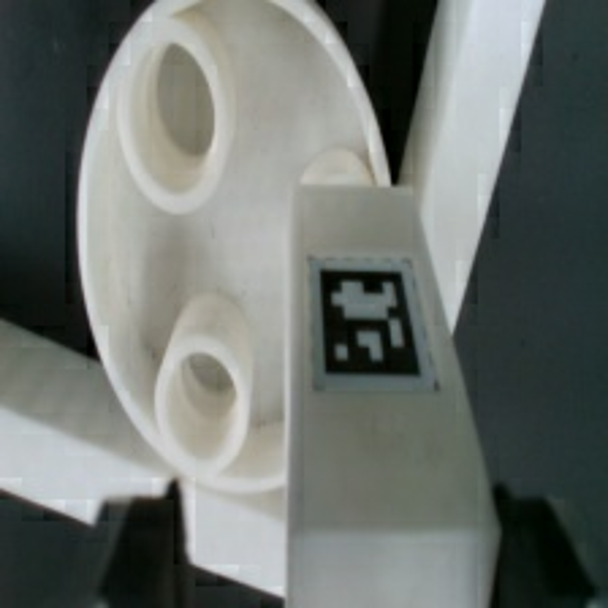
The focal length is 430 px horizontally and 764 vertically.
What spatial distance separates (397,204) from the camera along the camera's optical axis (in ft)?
0.38

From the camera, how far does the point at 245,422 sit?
0.501ft

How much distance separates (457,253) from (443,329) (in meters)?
0.05

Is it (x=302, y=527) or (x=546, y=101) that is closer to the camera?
(x=302, y=527)

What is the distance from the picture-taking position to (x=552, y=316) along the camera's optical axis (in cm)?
17.8

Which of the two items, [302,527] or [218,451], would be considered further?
[218,451]

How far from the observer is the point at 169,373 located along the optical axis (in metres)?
0.15

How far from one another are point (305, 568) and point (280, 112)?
0.322 feet

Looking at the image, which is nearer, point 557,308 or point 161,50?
point 161,50

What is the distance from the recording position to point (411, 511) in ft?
0.24

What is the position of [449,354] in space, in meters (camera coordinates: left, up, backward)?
(-0.030, -0.007, -0.090)

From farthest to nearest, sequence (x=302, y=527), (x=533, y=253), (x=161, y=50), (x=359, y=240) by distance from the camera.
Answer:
(x=533, y=253) → (x=161, y=50) → (x=359, y=240) → (x=302, y=527)

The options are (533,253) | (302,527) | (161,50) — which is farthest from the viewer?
(533,253)

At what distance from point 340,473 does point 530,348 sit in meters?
0.14

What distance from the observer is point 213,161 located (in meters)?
0.14

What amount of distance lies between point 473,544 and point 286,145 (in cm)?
10.1

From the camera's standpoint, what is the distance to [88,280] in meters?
0.14

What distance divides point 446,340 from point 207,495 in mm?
102

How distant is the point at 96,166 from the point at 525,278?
0.16m

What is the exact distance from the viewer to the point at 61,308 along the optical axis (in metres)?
0.17

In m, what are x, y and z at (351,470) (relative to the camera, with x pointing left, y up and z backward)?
(-0.008, -0.017, -0.076)

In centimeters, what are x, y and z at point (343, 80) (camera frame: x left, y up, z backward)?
(-1.2, 4.1, -14.3)

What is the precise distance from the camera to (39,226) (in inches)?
6.49
